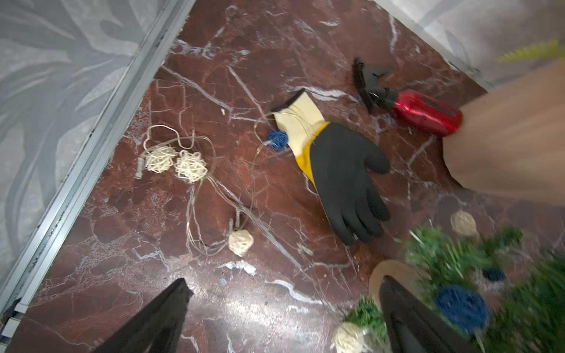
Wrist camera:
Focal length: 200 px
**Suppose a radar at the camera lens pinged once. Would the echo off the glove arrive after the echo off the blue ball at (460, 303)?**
yes

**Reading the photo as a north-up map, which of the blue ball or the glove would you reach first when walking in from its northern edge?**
the glove

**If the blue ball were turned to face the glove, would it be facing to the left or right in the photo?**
left

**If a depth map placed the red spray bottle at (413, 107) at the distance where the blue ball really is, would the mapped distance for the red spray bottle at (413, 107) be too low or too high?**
too low

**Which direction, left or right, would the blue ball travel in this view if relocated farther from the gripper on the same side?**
right

